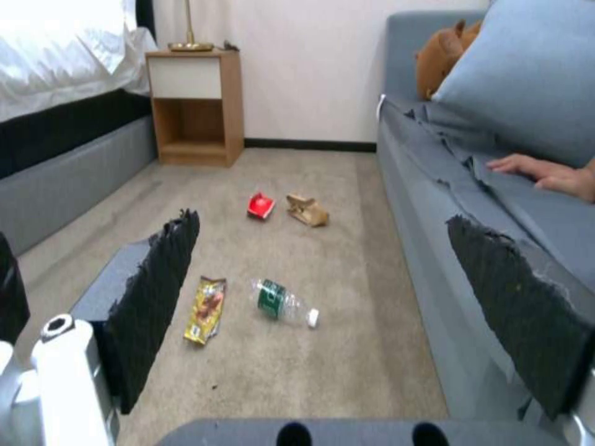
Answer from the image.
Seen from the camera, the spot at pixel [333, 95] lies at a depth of 175.8cm.
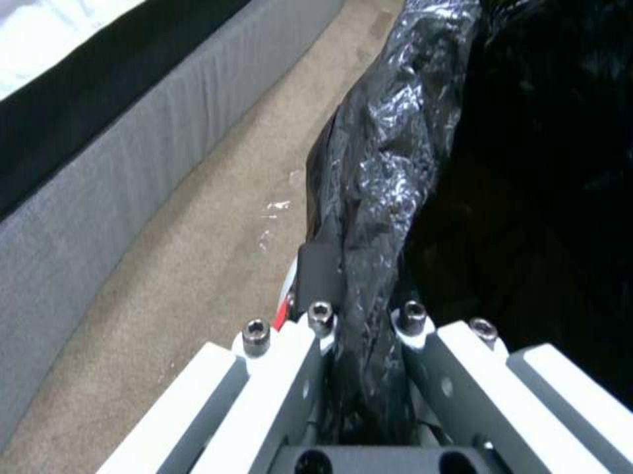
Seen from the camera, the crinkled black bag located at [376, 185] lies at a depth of 10.8cm.
